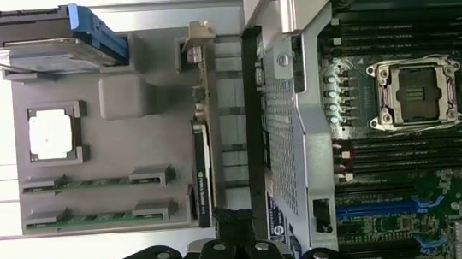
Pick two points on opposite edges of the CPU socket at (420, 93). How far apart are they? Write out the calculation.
Actual span ≈ 8.3 cm
Edges: (378, 97), (454, 91)
Apparent span = sqrt((454 - 378)^2 + (97 - 91)^2) = 76 px
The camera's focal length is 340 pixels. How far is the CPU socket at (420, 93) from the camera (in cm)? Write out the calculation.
Distance = focal length * actual span / apparent span = 340 * 8.3 / 76 = 37.1 cm
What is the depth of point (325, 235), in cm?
19.9
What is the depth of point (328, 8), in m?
0.217
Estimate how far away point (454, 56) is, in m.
0.356
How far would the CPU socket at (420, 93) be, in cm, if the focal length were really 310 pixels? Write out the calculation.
Distance = focal length * actual span / apparent span = 310 * 8.3 / 76 = 33.9 cm
